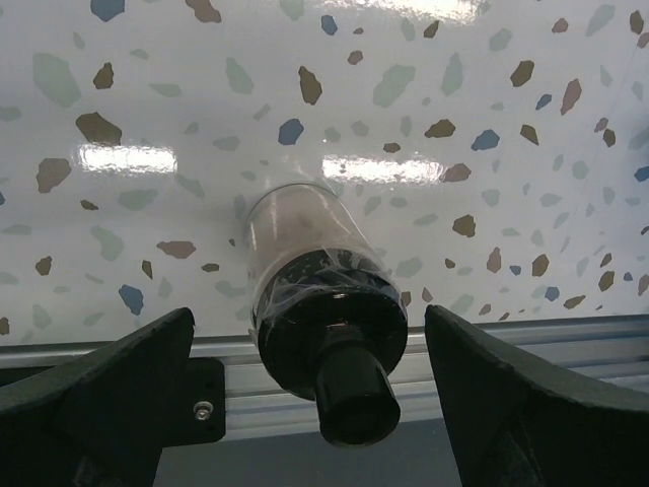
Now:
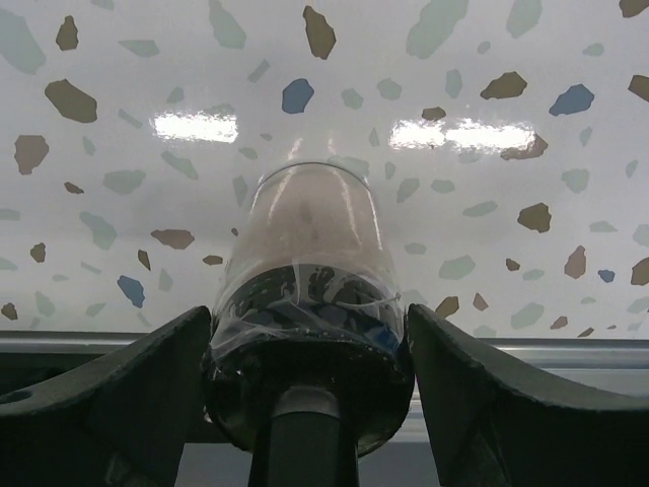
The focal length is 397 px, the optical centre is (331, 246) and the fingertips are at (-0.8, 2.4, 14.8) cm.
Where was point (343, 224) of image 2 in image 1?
[337, 227]
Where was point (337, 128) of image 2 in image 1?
[320, 156]
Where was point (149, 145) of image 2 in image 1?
[164, 168]
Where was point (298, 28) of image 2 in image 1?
[294, 82]
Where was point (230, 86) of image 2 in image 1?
[238, 123]
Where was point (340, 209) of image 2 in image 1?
[329, 217]
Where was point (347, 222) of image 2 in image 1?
[339, 226]
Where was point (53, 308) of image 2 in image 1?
[49, 321]
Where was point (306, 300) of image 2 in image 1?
[341, 268]
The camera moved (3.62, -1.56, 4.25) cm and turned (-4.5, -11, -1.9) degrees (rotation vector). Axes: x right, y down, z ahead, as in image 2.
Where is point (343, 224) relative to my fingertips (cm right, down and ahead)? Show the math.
In image 1: (337, 227)
Lens distortion: small
Corrected for the turn = (337, 227) rotated by (4.5, 11, 1.9) degrees = (416, 196)
Shift in x = 416 − 343 = 73 px
Pixels from centre = 416 − 331 = 85 px
Depth = (focal length × move right − pixels from centre × move ahead) ÷ shift = (397 × 3.62 − 85 × 4.25) ÷ 73 = (1437.14 − 361.25) ÷ 73 = 1075.89 ÷ 73 = 14.7 cm
Right of the camera = (x − centre x) × depth ÷ focal length = (343 − 331) × 14.7 ÷ 397 = 0.4 cm
Down from the camera = (y − centre y) × depth ÷ focal length = (224 − 246) × 14.7 ÷ 397 = -0.8 cm
Offset = (right, down, depth) − fingertips = (0.4, -0.8, 14.7) − (-0.8, 2.4, 14.8) = (1.2, -3.2, -0.1) cm
Between the fingers? no
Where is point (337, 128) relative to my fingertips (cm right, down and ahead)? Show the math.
In image 1: (320, 156)
Lens distortion: small
Corrected for the turn = (320, 156) rotated by (4.5, 11, 1.9) degrees = (401, 122)
Shift in x = 401 − 337 = 64 px
Pixels from centre = 401 − 331 = 70 px
Depth = (focal length × move right − pixels from centre × move ahead) ÷ shift = (397 × 3.62 − 70 × 4.25) ÷ 64 = (1437.14 − 297.5) ÷ 64 = 1139.64 ÷ 64 = 17.8 cm
Right of the camera = (x − centre x) × depth ÷ focal length = (337 − 331) × 17.8 ÷ 397 = 0.3 cm
Down from the camera = (y − centre y) × depth ÷ focal length = (128 − 246) × 17.8 ÷ 397 = -5.3 cm
Offset = (right, down, depth) − fingertips = (0.3, -5.3, 17.8) − (-0.8, 2.4, 14.8) = (1.1, -7.7, 3.0) cm
Between the fingers? no
